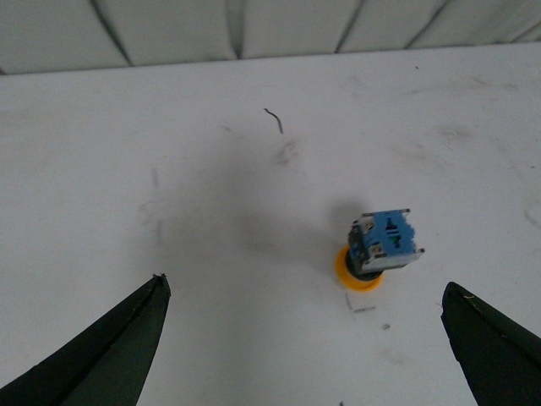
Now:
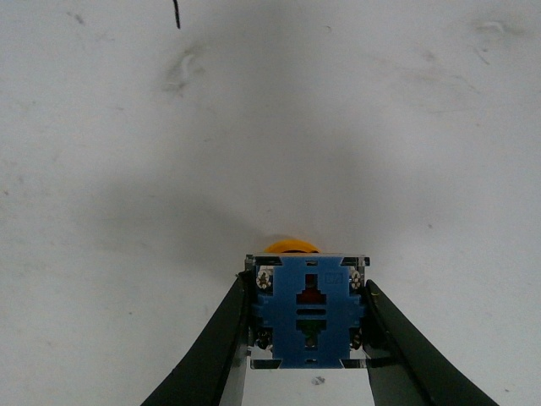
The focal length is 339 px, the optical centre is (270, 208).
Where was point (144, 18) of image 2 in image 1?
[263, 128]
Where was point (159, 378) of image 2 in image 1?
[285, 324]
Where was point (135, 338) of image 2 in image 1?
[269, 300]
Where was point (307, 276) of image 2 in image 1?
[386, 218]
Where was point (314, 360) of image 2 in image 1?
[400, 251]
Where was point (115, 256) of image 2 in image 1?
[254, 251]
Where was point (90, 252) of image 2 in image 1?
[239, 249]
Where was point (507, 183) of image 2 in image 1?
[477, 211]
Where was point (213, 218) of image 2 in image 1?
[310, 230]
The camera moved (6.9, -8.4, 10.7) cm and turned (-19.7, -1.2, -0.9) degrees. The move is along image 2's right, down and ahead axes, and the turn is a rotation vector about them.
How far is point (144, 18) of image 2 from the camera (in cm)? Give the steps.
Same point in image 1: (263, 128)
Lens distortion: small
Without the rotation = (263, 128) rotated by (19.7, 1.2, 0.9) degrees = (272, -12)
Shift in x = 272 - 144 = 128 px
Pixels from centre = 272 - 270 = 2 px
Depth = (focal length × move right - pixels from centre × move ahead) / shift = (339 × 6.9 - 2 × 10.7) / 128 = (2339.1 - 21.4) / 128 = 2317.7 / 128 = 18.1 cm
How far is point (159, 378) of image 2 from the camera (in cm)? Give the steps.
Same point in image 1: (285, 324)
Lens distortion: small
Without the rotation = (285, 324) rotated by (19.7, 1.2, 0.9) degrees = (290, 204)
Shift in y = 204 - 378 = -174 px
Pixels from centre = 204 - 208 = -4 px
Depth = (focal length × move down - pixels from centre × move ahead) / shift = (339 × (-8.4) - (-4) × 10.7) / (-174) = (-2847.6 - (-42.8)) / (-174) = -2804.8 / (-174) = 16.1 cm
